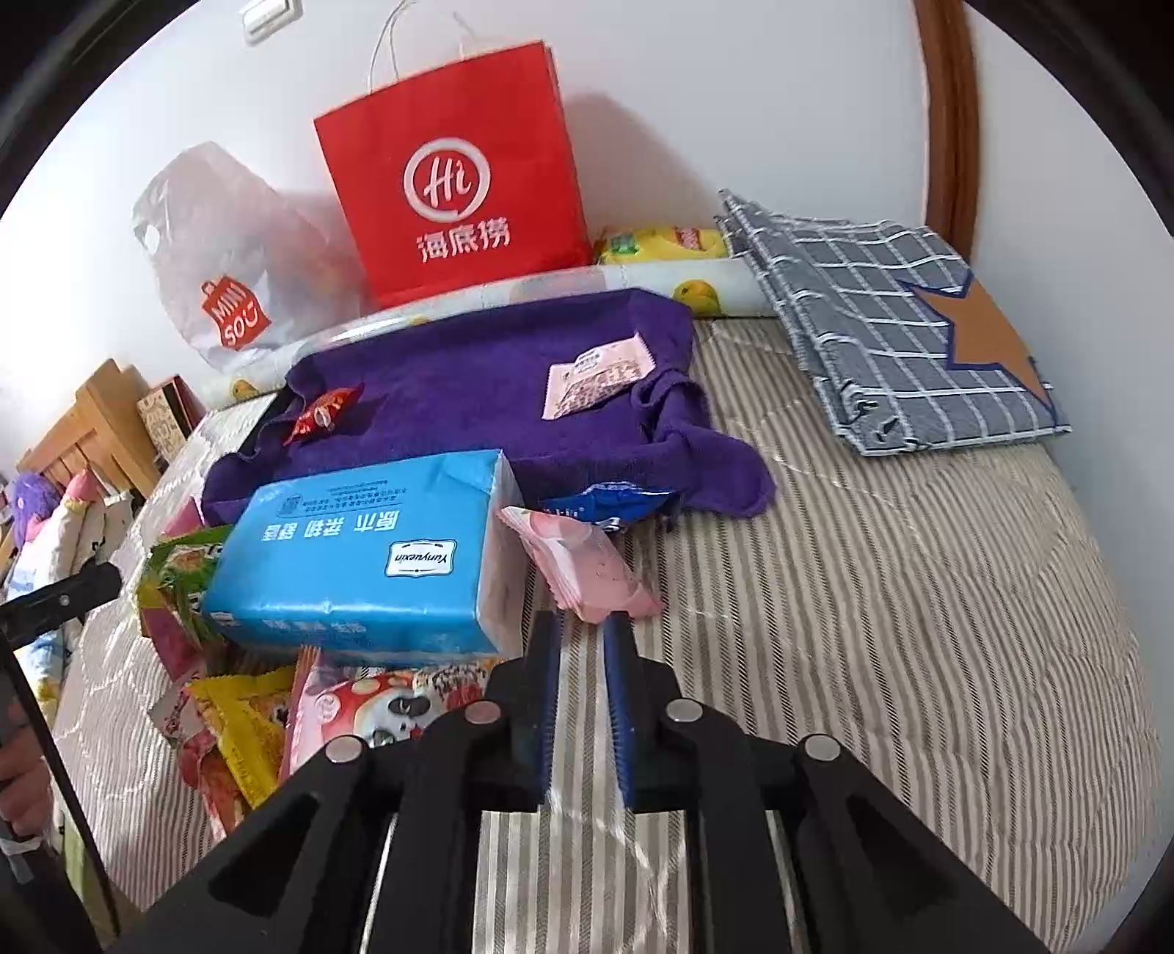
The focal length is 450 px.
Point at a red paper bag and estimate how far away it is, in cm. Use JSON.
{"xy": [454, 164], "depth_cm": 30.3}
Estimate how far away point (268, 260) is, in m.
0.33
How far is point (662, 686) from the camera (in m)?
0.09
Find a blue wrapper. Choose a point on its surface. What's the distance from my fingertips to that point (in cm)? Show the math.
Where the fingertips would meet: pixel (583, 635), depth ≈ 12.9 cm
Blue wrapper: pixel (617, 505), depth ≈ 21.4 cm
Ahead = object depth - fingertip depth = 21.4 - 12.9 = 8.5 cm
Right of the fingertips ≈ 1.7 cm
Down from the fingertips ≈ -3.9 cm
Total distance = sqrt(ahead^2 + right^2 + down^2) = sqrt(8.5^2 + 1.7^2 + (-3.9)^2) = 9.5 cm
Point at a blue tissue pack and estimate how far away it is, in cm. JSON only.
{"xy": [397, 561], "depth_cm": 15.8}
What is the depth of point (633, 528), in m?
0.23
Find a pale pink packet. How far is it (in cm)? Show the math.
Position in the image: (588, 577)
Edge pixels: (549, 585), (608, 538)
Size in the image = sqrt((608 - 549)^2 + (585 - 538)^2) = 75 px
Physical size ≈ 2.9 cm
Distance from the camera = focal length * physical size / size in the image = 450 * 2.9 / 75 = 17.4 cm
